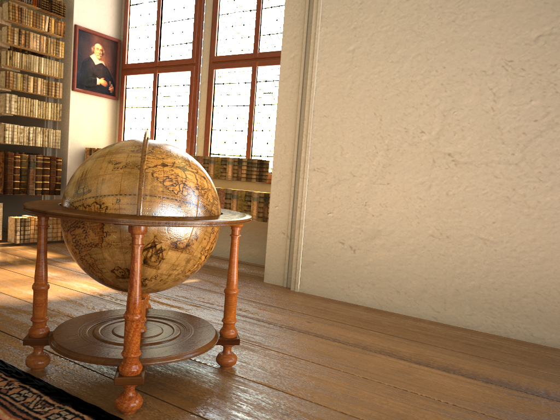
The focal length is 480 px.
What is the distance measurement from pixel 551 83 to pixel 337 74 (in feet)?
6.46

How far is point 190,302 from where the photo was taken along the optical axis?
4553 millimetres

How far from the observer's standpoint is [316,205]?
17.0 ft

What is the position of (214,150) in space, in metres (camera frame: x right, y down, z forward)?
(-0.97, -1.03, 7.17)

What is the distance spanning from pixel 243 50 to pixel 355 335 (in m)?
4.54

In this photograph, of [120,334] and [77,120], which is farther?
[77,120]

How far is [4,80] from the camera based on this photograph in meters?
6.72

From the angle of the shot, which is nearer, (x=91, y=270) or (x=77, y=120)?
(x=91, y=270)

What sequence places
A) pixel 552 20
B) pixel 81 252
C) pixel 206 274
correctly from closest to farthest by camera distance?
pixel 81 252 → pixel 552 20 → pixel 206 274

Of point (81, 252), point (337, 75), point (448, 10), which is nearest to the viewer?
point (81, 252)

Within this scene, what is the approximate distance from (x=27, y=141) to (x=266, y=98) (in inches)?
140

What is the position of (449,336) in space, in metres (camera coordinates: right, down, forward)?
(1.44, 0.99, 4.12)

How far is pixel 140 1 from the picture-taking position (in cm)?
790

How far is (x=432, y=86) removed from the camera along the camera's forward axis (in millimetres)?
4493

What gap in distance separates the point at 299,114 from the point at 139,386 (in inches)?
138

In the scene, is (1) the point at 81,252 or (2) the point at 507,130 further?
(2) the point at 507,130

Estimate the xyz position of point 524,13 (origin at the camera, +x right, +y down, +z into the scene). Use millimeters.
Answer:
(2051, -1733, 4073)

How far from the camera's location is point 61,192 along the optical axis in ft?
25.3

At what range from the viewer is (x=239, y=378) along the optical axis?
9.63 feet

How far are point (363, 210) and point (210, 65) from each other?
358 cm

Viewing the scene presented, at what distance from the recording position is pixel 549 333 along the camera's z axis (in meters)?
4.05

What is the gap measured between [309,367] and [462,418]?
3.22 ft

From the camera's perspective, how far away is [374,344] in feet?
12.3
